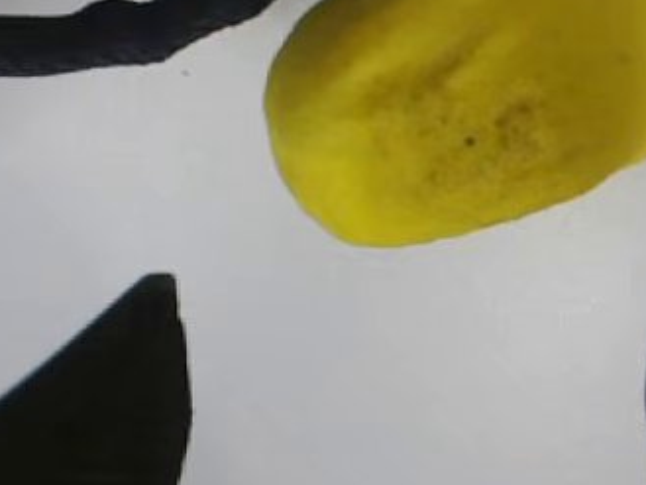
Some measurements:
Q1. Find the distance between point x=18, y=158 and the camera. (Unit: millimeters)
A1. 222 mm.

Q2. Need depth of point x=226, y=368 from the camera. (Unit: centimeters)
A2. 23.1 cm.

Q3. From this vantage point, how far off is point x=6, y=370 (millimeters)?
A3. 262 mm.

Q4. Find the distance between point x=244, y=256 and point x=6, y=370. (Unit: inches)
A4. 3.4 in.

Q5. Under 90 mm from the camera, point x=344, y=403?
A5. No.

